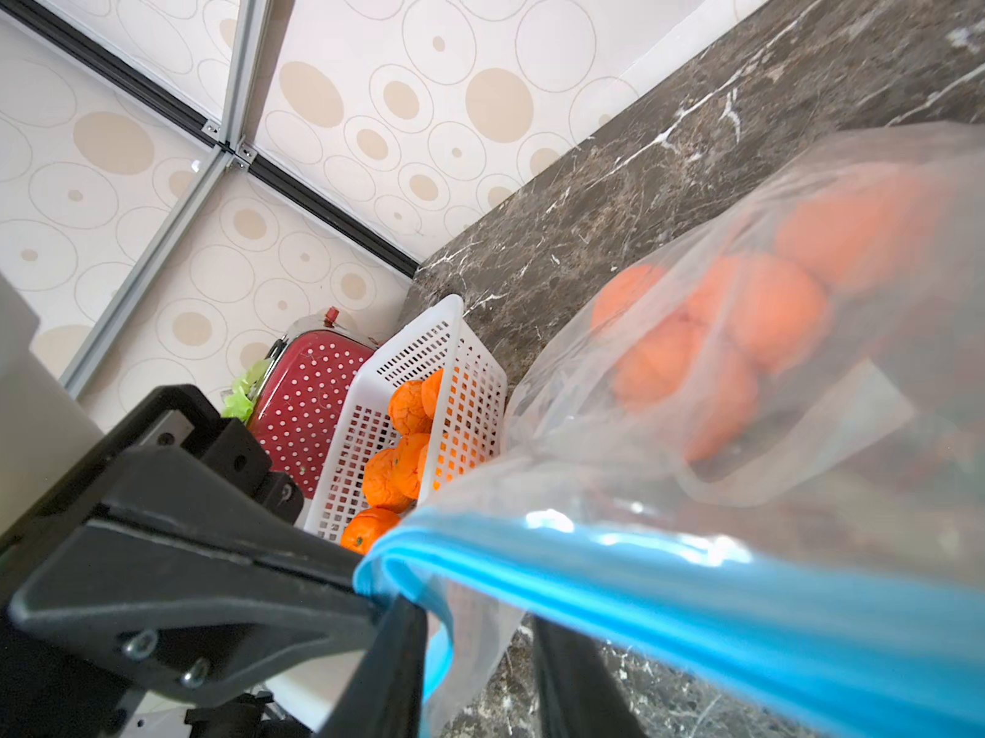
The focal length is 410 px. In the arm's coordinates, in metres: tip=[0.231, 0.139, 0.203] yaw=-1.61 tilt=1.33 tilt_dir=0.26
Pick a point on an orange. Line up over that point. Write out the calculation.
Orange: at (372, 521)
Spot straight below the gripper: (806, 683)
Gap right in the image ≈ -0.333 m
Gap up in the image ≈ 0.153 m
Image right, in the arm's axes = (cos(yaw), sin(yaw)) = (cos(-1.61), sin(-1.61)) = (-0.039, -0.999)
Image up, in the arm's axes = (-sin(yaw), cos(yaw)) = (0.999, -0.039)
Move = gap right · image right + gap up · image up = -0.333 · (-0.039, -0.999) + 0.153 · (0.999, -0.039) = (0.166, 0.327) m
Target = tip + move = (0.231, 0.139) + (0.166, 0.327) = (0.397, 0.466) m
Length of the move = √(0.166² + 0.327²) = 0.367 m
Already lined up (within 0.02 m)? 0.367 ≥ 0.02, so no
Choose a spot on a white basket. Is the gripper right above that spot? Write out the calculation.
White basket: at (434, 344)
Spot straight below the gripper: (806, 683)
Gap right in the image ≈ -0.225 m
Gap up in the image ≈ 0.315 m
Image right, in the arm's axes = (cos(yaw), sin(yaw)) = (cos(-1.61), sin(-1.61)) = (-0.039, -0.999)
Image up, in the arm's axes = (-sin(yaw), cos(yaw)) = (0.999, -0.039)
Move = gap right · image right + gap up · image up = -0.225 · (-0.039, -0.999) + 0.315 · (0.999, -0.039) = (0.323, 0.212) m
Target = tip + move = (0.231, 0.139) + (0.323, 0.212) = (0.554, 0.351) m
Length of the move = √(0.323² + 0.212²) = 0.386 m
Lined up (within 0.02 m)? 0.386 ≥ 0.02, so no
